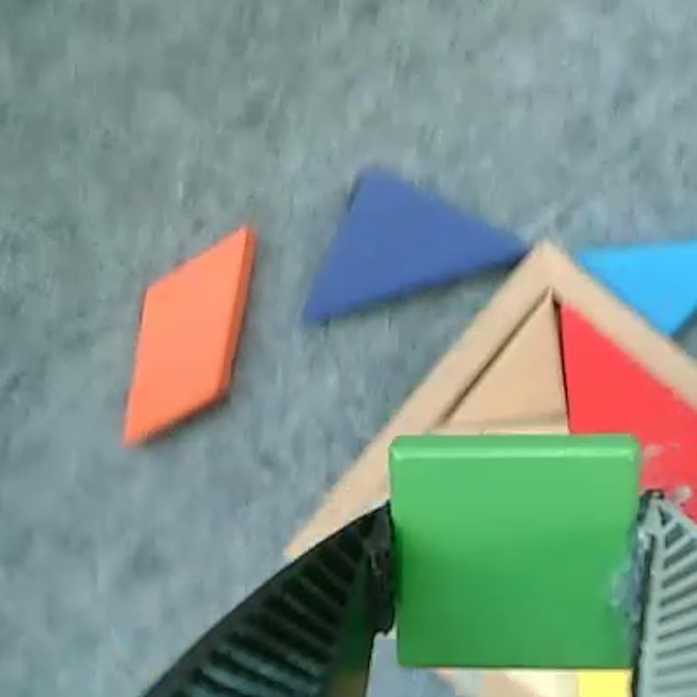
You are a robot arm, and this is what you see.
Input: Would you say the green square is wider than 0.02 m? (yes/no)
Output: Yes.
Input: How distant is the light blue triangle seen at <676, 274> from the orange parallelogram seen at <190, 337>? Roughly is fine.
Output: 0.13 m.
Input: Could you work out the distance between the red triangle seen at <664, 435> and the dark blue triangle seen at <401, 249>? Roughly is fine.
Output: 0.09 m.
